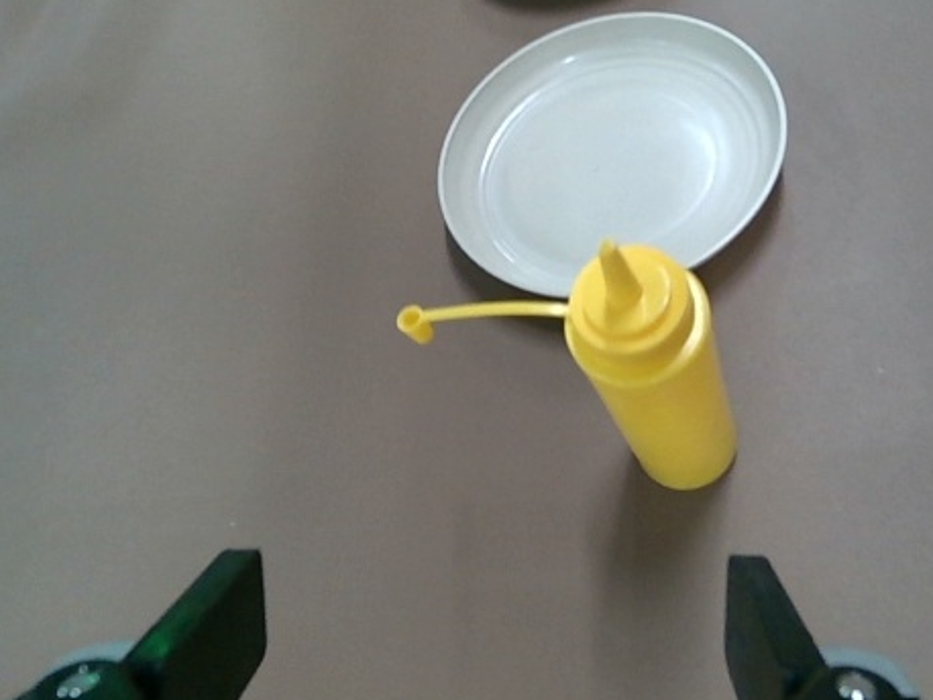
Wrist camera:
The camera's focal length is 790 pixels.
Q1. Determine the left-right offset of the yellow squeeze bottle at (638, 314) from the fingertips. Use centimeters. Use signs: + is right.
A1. 3.6

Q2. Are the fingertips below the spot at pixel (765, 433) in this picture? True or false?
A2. True

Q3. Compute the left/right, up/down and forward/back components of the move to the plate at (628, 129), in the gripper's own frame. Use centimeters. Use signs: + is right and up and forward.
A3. [5.7, 11.6, 31.6]

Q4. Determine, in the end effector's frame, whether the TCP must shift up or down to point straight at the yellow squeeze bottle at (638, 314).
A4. up

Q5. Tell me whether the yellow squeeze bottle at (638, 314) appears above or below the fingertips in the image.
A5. Above

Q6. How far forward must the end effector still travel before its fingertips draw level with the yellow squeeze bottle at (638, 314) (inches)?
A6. 3.0

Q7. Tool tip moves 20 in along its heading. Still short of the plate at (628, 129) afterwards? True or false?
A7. False

